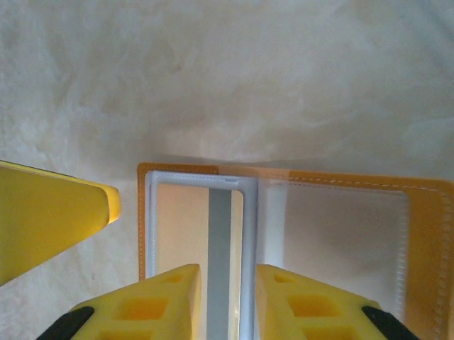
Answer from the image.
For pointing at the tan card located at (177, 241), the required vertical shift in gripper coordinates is down.
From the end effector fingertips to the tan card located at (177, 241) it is 7cm.
